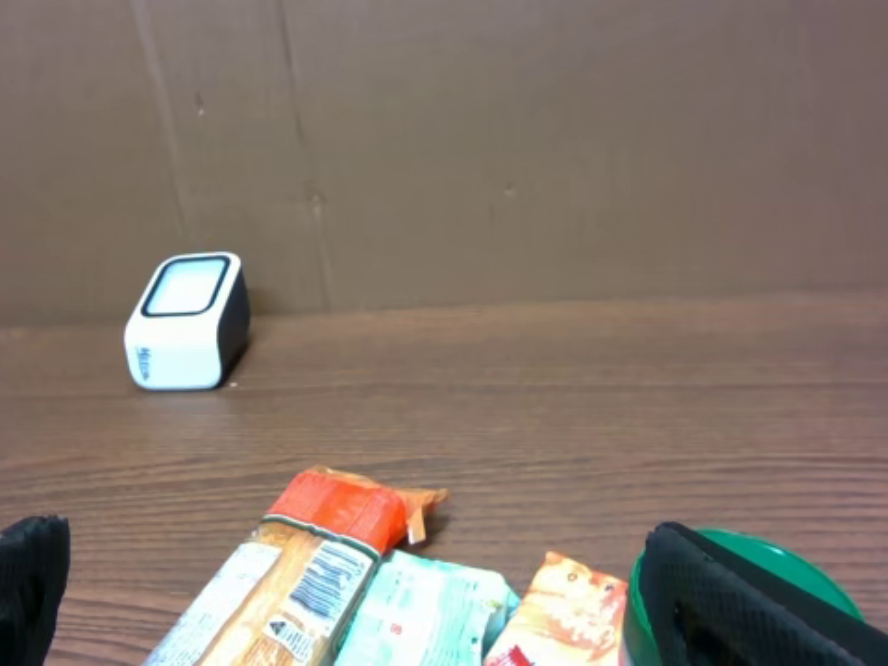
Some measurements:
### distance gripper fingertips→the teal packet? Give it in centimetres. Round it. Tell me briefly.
Estimated at 20 cm.

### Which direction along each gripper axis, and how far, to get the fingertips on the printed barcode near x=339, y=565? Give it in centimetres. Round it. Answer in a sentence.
It's 1 cm left, 15 cm down and 14 cm forward in the gripper's frame.

